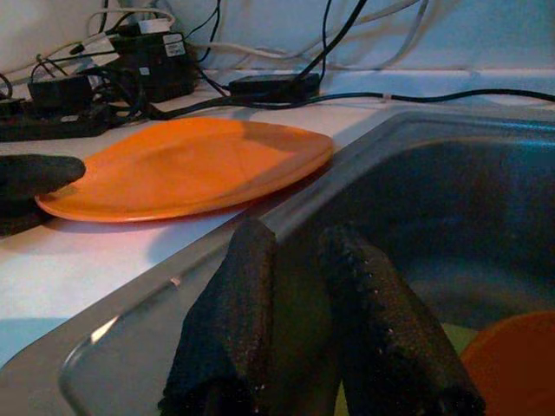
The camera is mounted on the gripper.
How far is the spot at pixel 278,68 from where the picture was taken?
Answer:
54.3 centimeters
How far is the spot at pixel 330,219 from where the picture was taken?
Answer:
25.2 centimeters
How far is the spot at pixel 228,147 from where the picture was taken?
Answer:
33.4 centimeters
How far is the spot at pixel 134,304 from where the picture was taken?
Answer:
16.3 centimeters
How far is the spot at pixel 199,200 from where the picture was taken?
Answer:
23.6 centimeters
